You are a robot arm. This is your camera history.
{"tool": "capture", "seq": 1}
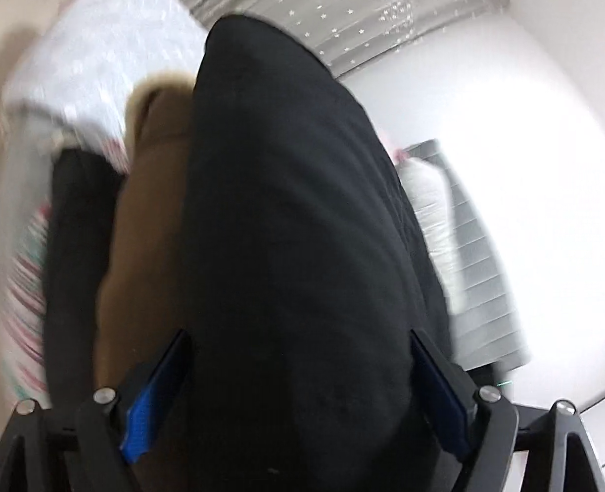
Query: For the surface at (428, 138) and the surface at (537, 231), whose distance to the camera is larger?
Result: The surface at (428, 138).
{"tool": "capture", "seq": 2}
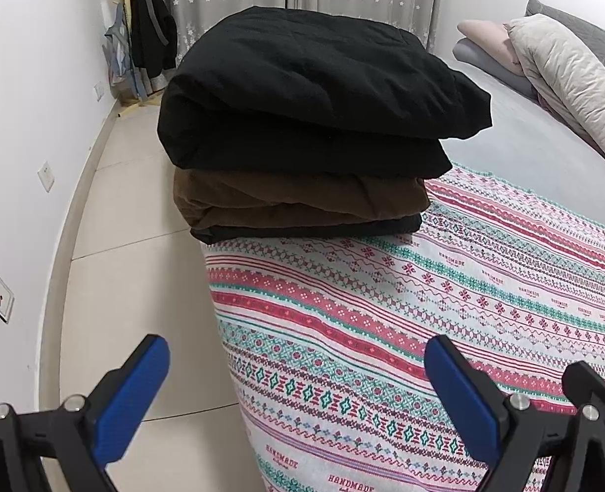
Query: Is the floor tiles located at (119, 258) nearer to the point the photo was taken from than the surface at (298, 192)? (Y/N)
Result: N.
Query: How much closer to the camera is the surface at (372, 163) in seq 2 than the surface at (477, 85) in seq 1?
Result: 1.67 meters.
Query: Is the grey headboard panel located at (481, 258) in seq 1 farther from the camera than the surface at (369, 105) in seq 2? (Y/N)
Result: Y.
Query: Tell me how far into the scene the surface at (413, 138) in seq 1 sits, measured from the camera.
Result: 2.10 meters.
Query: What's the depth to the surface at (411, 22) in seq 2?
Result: 1.86 meters.
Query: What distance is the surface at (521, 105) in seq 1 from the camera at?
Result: 1.77 meters.
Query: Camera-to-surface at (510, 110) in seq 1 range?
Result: 1.80 meters.
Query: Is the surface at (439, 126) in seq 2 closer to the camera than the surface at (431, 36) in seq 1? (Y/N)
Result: Y.
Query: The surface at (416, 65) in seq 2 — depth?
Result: 0.20 meters.
